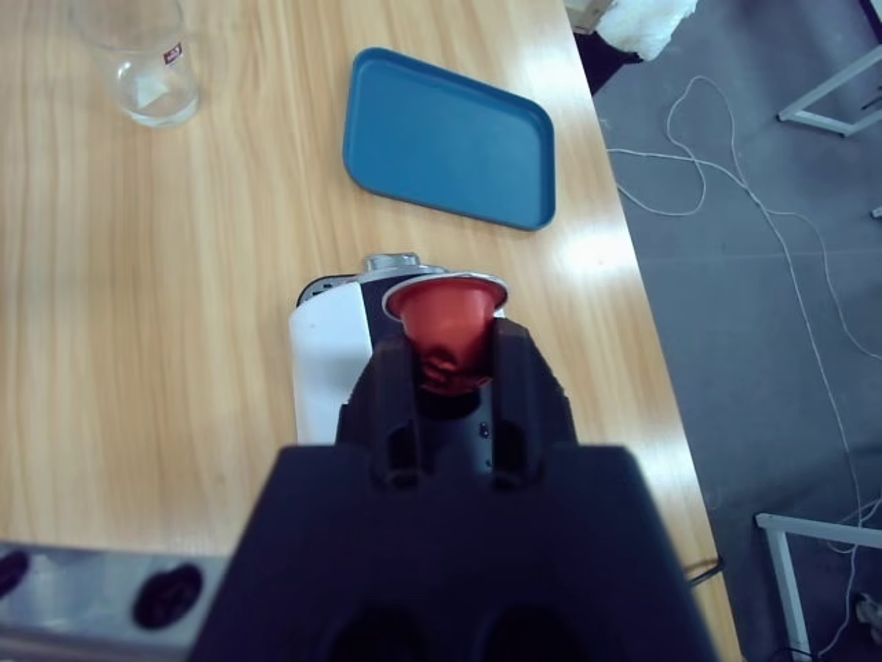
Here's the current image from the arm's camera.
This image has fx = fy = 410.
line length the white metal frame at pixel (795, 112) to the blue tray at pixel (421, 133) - 2705 millimeters
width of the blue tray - 236 millimeters
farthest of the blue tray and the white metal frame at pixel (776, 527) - The white metal frame
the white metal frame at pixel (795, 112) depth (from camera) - 2108 millimeters
